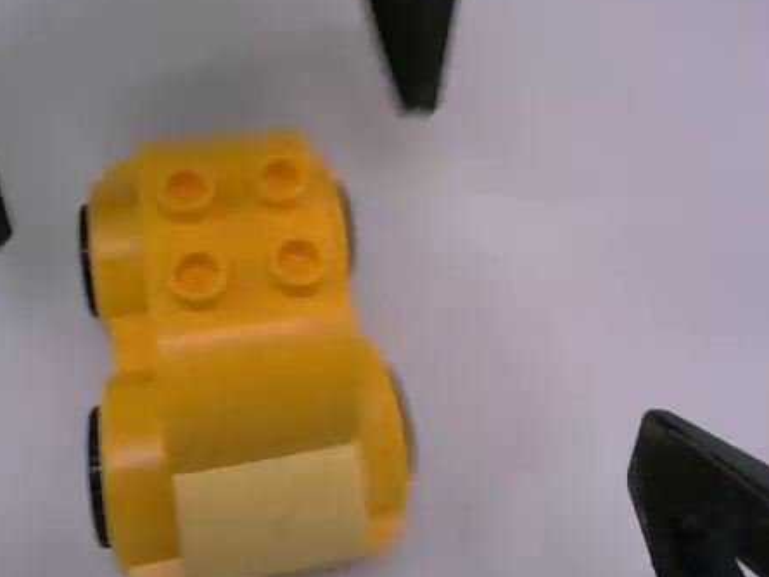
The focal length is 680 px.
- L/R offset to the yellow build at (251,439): 8 mm left
